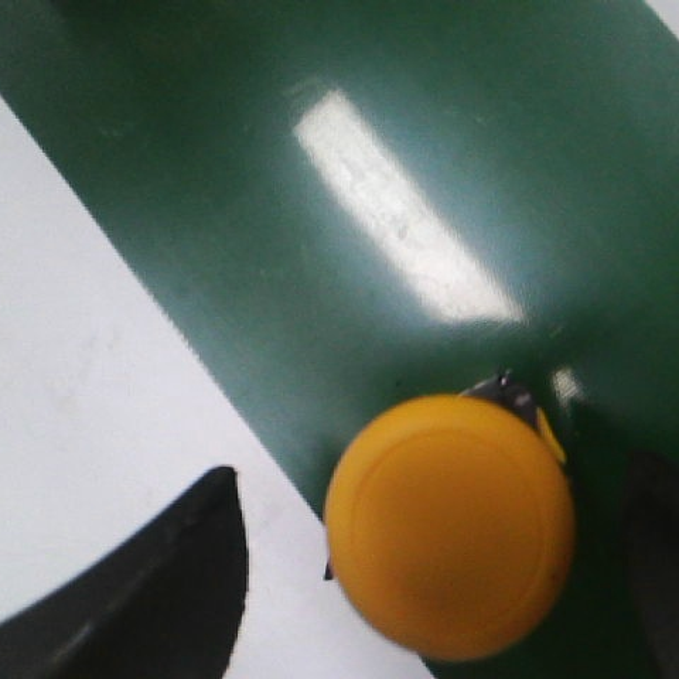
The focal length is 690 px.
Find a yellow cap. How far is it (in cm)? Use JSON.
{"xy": [450, 517], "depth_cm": 8.6}
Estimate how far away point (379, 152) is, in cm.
18.4
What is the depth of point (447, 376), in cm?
18.0
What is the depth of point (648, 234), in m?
0.176
